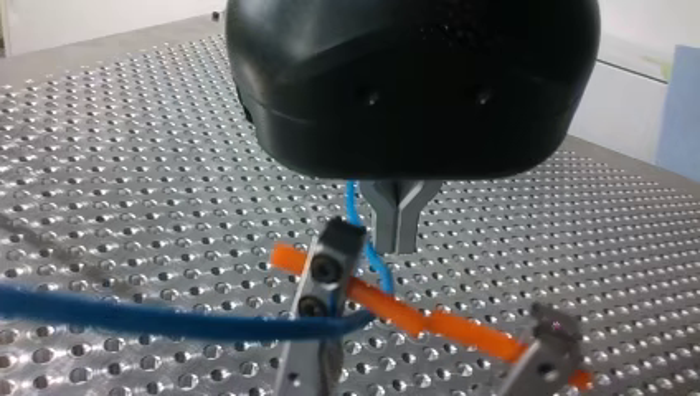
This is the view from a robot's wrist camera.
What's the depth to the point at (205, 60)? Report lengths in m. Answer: 0.570
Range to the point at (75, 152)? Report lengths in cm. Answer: 35.7
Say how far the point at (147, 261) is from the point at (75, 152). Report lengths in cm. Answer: 12.7
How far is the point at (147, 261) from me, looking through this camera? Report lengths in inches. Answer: 11.3
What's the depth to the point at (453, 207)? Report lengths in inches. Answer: 16.8
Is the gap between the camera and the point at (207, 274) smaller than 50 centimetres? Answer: yes
